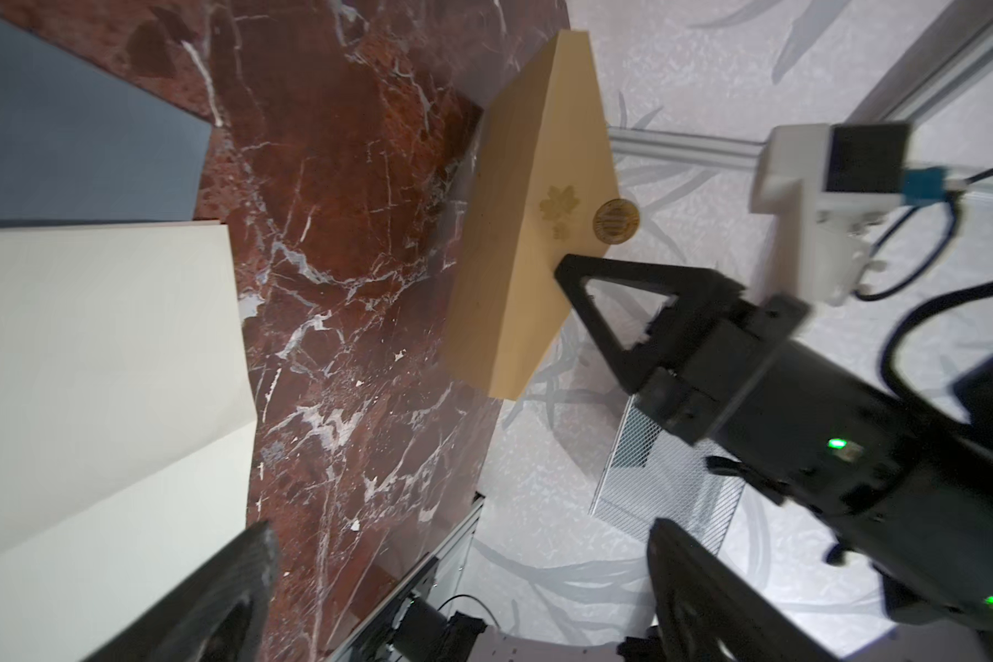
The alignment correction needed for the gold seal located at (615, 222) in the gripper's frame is 0.089 metres to the right and 0.043 metres up.
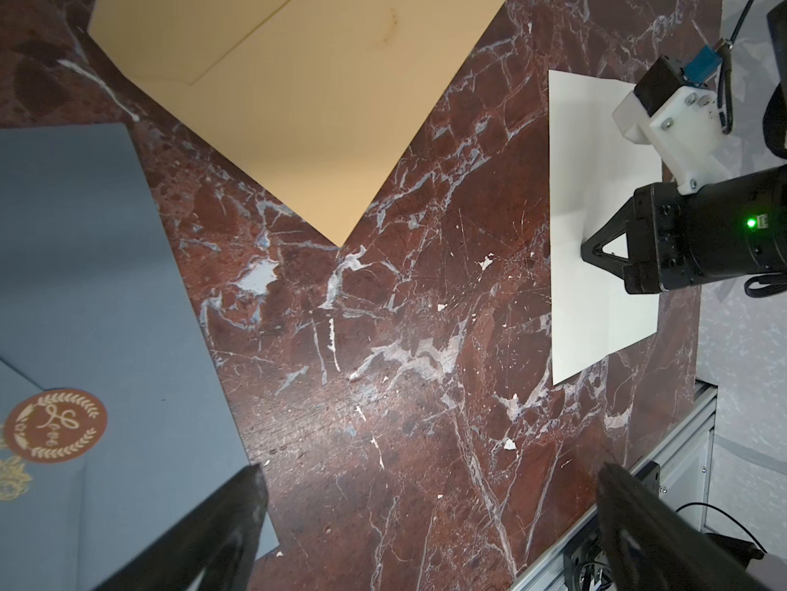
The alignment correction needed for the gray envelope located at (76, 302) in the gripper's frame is 0.148 metres to the left and 0.023 metres up.
